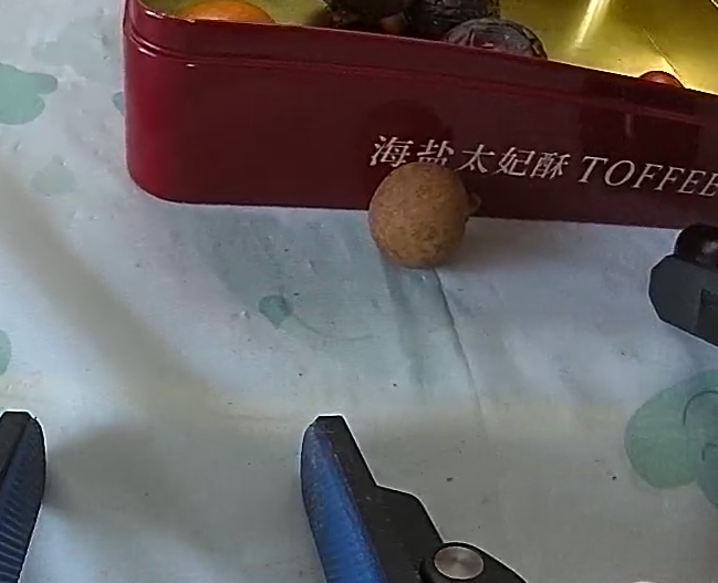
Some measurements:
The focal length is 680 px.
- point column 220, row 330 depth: 146 mm
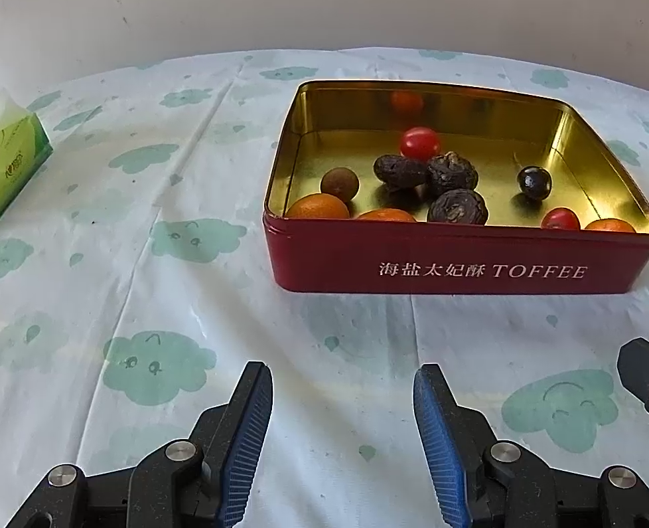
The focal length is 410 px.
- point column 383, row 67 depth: 453 mm
